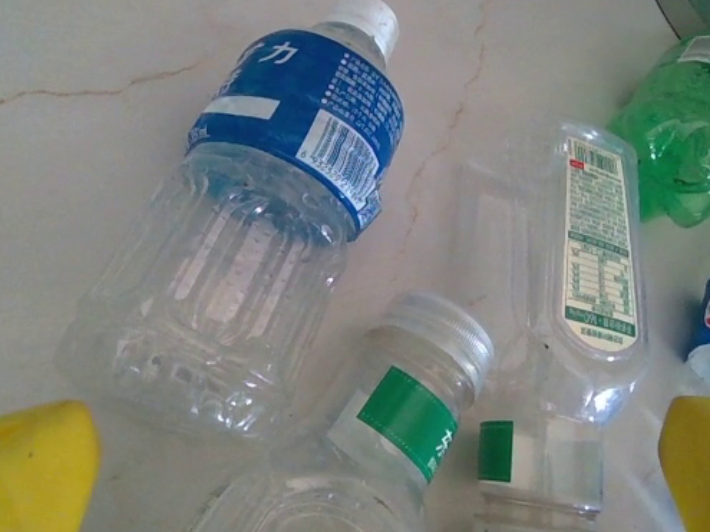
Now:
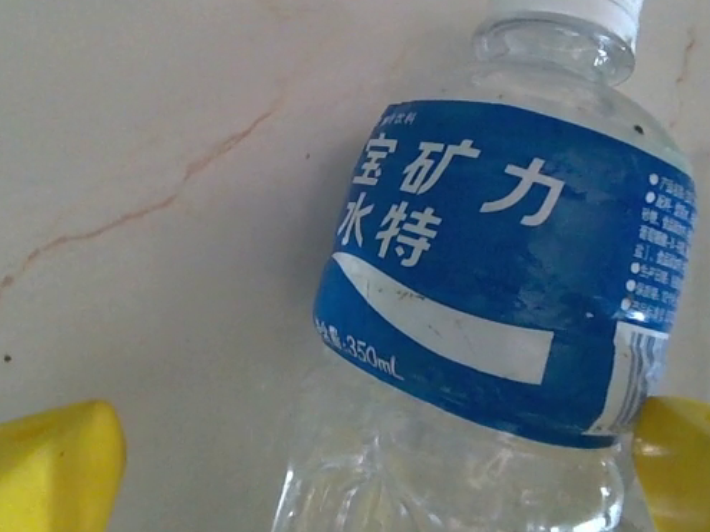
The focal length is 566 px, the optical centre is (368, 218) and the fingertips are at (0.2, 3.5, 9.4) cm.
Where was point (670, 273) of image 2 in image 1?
[358, 100]
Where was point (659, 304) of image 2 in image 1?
[349, 111]
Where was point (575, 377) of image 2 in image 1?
[288, 120]
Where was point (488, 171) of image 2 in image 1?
[266, 48]
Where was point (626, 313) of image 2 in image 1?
[325, 105]
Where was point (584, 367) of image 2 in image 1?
[294, 119]
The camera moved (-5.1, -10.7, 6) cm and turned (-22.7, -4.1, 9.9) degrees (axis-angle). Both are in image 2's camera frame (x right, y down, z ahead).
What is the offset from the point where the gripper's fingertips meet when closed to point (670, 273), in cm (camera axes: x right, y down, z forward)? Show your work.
In image 1: (358, 100)
Lens distortion: small
With the camera's turn undone = (358, 100) rotated by (22.7, 4.1, -9.9) degrees = (355, -169)
Parallax in y = -169 - 273 = -442 px
Pixels from centre = -169 - 218 = -387 px
Depth = (focal length * move down - pixels from centre * move ahead) / parallax = (566 * (-10.7) - (-387) * 6) / (-442) = (-6056.2 - (-2322)) / (-442) = -3734.2 / (-442) = 8.4 cm
Right of the camera = (x - centre x) * depth / focal length = (670 - 368) * 8.4 / 566 = 4.5 cm
Down from the camera = (y - centre y) * depth / focal length = (273 - 218) * 8.4 / 566 = 0.8 cm
Offset = (right, down, depth) - fingertips = (4.5, 0.8, 8.4) - (0.2, 3.5, 9.4) = (4.3, -2.7, -1.0) cm
Would closing now pinch that exact spot? no
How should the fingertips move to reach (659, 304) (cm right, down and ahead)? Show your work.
In image 1: (349, 111)
Lens distortion: small
With the camera's turn undone = (349, 111) rotated by (22.7, 4.1, -9.9) degrees = (347, -151)
Parallax in y = -151 - 304 = -455 px
Pixels from centre = -151 - 218 = -369 px
Depth = (focal length * move down - pixels from centre * move ahead) / parallax = (566 * (-10.7) - (-369) * 6) / (-455) = (-6056.2 - (-2214)) / (-455) = -3842.2 / (-455) = 8.4 cm
Right of the camera = (x - centre x) * depth / focal length = (659 - 368) * 8.4 / 566 = 4.3 cm
Down from the camera = (y - centre y) * depth / focal length = (304 - 218) * 8.4 / 566 = 1.3 cm
Offset = (right, down, depth) - fingertips = (4.3, 1.3, 8.4) - (0.2, 3.5, 9.4) = (4.1, -2.2, -1.0) cm
Would closing now pinch that exact spot? no
